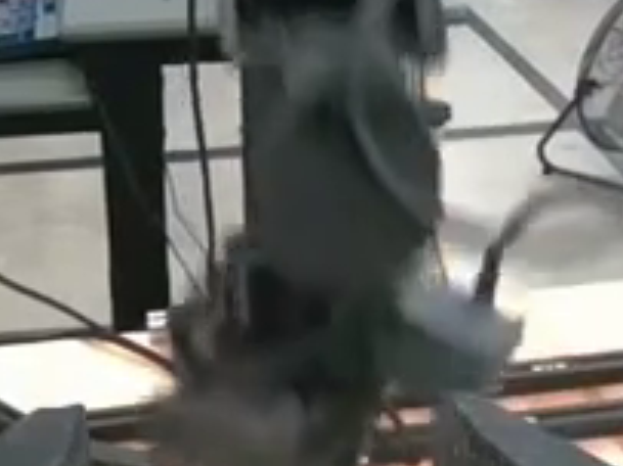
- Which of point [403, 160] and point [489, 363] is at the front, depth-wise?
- point [403, 160]
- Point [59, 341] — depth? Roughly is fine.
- 851 mm
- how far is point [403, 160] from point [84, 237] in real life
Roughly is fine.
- 2301 mm
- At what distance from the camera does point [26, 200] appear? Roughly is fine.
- 2687 mm
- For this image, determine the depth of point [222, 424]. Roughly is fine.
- 350 mm
